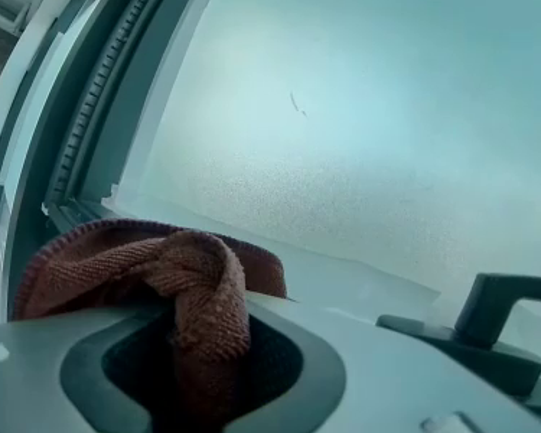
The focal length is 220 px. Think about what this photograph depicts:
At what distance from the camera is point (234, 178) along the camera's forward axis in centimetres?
19.5

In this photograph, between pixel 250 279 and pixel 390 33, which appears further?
pixel 390 33

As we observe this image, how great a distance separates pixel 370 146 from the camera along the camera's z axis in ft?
0.522

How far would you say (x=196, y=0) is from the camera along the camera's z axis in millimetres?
247

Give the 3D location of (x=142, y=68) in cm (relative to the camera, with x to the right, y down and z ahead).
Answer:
(-17.0, -20.7, 22.5)

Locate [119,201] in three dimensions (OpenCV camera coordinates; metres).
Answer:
(-0.204, -0.016, 0.250)

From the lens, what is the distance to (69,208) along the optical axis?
19.2cm

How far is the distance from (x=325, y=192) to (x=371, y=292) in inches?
3.02

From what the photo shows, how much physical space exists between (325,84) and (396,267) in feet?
0.503

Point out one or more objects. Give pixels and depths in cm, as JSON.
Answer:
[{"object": "cloth", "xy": [182, 286], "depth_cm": 7.1}]

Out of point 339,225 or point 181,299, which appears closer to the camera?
point 181,299

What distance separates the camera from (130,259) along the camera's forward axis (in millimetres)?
73

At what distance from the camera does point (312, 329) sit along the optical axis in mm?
75

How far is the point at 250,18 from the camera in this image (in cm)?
20.9

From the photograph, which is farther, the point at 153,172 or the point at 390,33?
the point at 153,172

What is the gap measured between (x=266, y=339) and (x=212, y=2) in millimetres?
414

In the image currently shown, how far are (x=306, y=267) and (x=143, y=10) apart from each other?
0.385 m

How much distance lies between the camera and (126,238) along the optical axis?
8.5cm
